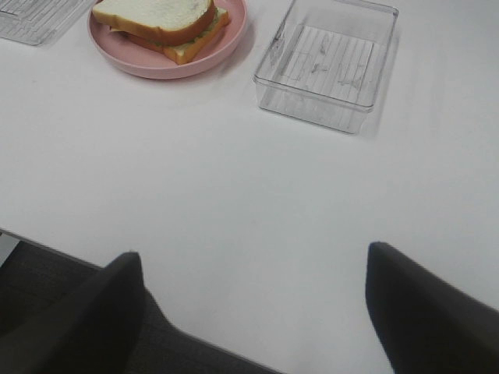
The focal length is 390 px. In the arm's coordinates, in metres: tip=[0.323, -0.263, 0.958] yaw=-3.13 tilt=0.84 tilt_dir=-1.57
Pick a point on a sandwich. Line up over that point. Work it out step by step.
Sandwich: pixel (172, 27)
Where the gripper would land: (241, 337)
Gap right in the image ≈ -0.080 m
Gap up in the image ≈ 0.336 m
Image right, in the arm's axes = (cos(yaw), sin(yaw)) = (cos(-3.13), sin(-3.13)) = (-1.000, -0.012)
Image up, in the arm's axes = (-sin(yaw), cos(yaw)) = (0.012, -1.000)
Move = gap right × image right + gap up × image up = -0.080 × (-1.000, -0.012) + 0.336 × (0.012, -1.000) = (0.084, -0.335) m
Goal = tip + move = (0.323, -0.263) + (0.084, -0.335) = (0.407, -0.598) m
Length of the move = √(0.084² + (-0.335)²) = 0.345 m
Lined up before the move (within 0.02 m)? 0.345 ≥ 0.02, so no
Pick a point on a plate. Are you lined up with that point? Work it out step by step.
Plate: pixel (132, 58)
Where the gripper would land: (241, 337)
Gap right in the image ≈ -0.136 m
Gap up in the image ≈ 0.330 m
Image right, in the arm's axes = (cos(yaw), sin(yaw)) = (cos(-3.13), sin(-3.13)) = (-1.000, -0.012)
Image up, in the arm's axes = (-sin(yaw), cos(yaw)) = (0.012, -1.000)
Move = gap right × image right + gap up × image up = -0.136 × (-1.000, -0.012) + 0.330 × (0.012, -1.000) = (0.140, -0.328) m
Goal = tip + move = (0.323, -0.263) + (0.140, -0.328) = (0.463, -0.591) m
Length of the move = √(0.140² + (-0.328)²) = 0.357 m
Lined up (within 0.02 m)? 0.357 ≥ 0.02, so no
